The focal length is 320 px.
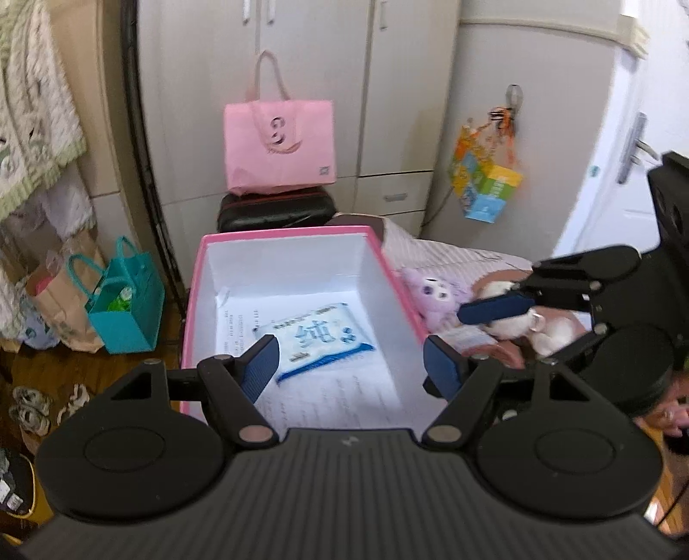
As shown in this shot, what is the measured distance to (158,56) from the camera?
62.7cm

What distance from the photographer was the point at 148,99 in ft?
2.27

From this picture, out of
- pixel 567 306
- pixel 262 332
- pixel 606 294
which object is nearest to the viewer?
pixel 606 294

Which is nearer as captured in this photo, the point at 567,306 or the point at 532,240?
the point at 567,306

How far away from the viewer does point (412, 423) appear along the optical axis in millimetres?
290

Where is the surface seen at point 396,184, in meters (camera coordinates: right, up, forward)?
(0.190, 0.320, 1.221)

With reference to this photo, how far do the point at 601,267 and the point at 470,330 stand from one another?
25.7 centimetres

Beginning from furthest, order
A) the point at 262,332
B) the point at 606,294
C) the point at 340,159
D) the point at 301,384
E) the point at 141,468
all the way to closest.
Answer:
the point at 340,159
the point at 262,332
the point at 301,384
the point at 606,294
the point at 141,468

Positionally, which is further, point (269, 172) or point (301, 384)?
point (269, 172)

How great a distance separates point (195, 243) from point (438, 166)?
0.99 metres

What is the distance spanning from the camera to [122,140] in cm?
85.3

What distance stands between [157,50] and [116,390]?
0.95 meters

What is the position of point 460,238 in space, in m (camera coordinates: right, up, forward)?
(0.430, 0.108, 1.177)

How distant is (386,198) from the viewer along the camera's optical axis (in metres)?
1.25

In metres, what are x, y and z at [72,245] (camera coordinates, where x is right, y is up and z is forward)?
(-0.897, 0.066, 0.759)

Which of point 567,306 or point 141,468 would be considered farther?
point 567,306

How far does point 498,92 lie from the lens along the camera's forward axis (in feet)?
2.72

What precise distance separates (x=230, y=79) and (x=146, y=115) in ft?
0.88

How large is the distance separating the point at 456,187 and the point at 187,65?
898 millimetres

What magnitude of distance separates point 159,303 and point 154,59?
0.78 m

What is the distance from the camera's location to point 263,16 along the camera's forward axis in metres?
0.67

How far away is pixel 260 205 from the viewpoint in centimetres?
88.1

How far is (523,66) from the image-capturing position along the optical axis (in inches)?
27.46
